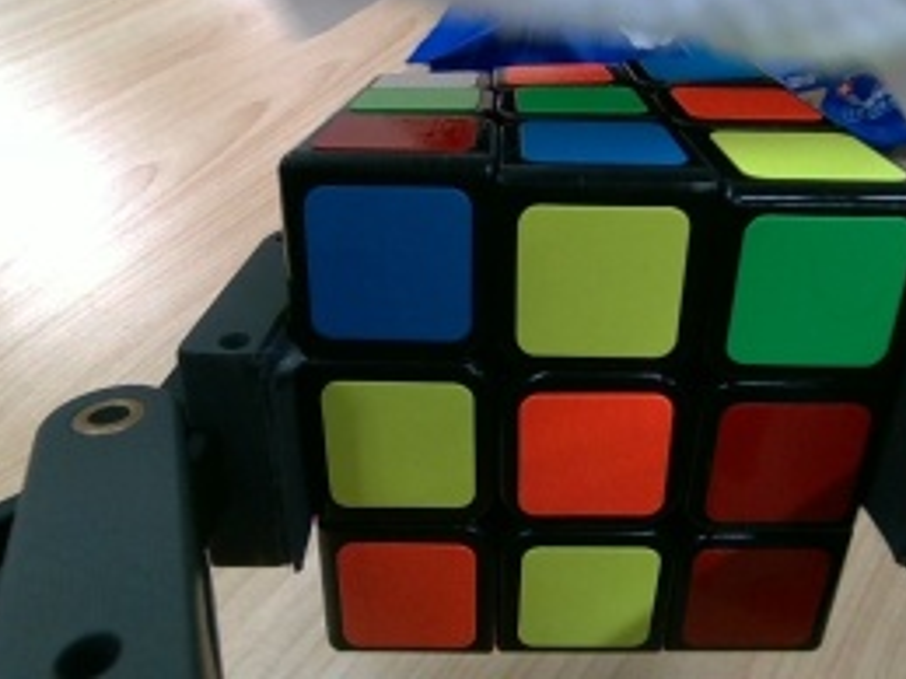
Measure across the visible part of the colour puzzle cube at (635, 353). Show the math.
Real size: about 5.7 cm
Edge pixels: (309, 359), (896, 349)
Apparent size = sqrt((896 - 309)^2 + (359 - 349)^2) = 587 px
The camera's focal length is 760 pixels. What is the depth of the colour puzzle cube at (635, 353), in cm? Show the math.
Distance from the camera = focal length * real size / apparent size = 760 * 5.7 / 587 = 7.4 cm
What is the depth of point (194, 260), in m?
0.231
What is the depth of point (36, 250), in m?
0.235
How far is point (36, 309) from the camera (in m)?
0.217
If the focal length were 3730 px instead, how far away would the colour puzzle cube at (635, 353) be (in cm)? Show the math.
Distance from the camera = focal length * real size / apparent size = 3730 * 5.7 / 587 = 36.2 cm
